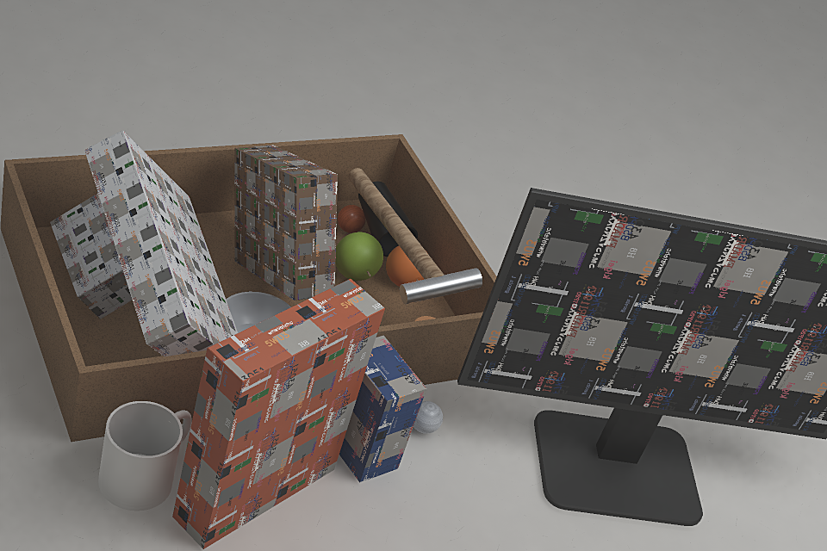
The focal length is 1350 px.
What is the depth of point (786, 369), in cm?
170.5
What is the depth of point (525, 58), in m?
2.59
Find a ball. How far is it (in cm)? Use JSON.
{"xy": [351, 219], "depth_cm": 203.1}
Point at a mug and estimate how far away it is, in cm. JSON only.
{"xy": [146, 438], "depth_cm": 162.3}
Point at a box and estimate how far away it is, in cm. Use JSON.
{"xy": [382, 414], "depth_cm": 161.8}
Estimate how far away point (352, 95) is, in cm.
235.2
